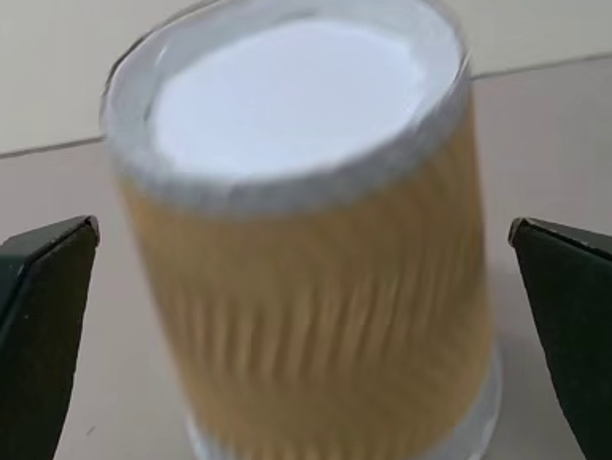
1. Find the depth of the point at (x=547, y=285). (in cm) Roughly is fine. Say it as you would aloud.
Ten centimetres.
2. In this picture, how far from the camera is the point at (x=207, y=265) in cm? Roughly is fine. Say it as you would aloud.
Nine centimetres.
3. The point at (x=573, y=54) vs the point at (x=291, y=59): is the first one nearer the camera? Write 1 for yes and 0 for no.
0
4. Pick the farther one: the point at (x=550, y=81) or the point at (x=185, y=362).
The point at (x=550, y=81).
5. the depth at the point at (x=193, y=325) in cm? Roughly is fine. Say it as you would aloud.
Ten centimetres.
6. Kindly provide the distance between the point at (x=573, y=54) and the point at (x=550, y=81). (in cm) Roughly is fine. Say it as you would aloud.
Two centimetres.
